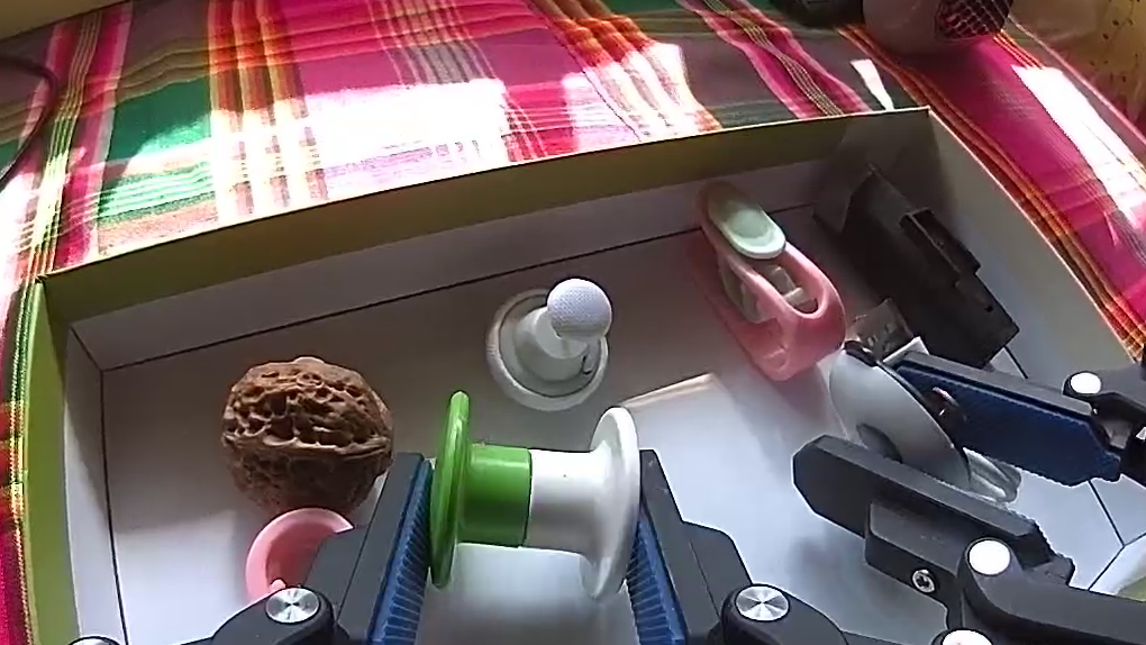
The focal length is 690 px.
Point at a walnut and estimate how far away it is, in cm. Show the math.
Position in the image: (307, 433)
Opposite edges: (304, 506), (309, 356)
Apparent span = √((309 − 304)² + (506 − 356)²) = 150 px
Real span ≈ 2.6 cm
Distance from the camera = focal length × real span ÷ apparent span = 690 × 2.6 ÷ 150 = 12.0 cm
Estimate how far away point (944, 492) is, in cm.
10.2
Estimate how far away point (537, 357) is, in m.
0.14
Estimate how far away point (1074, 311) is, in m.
0.15
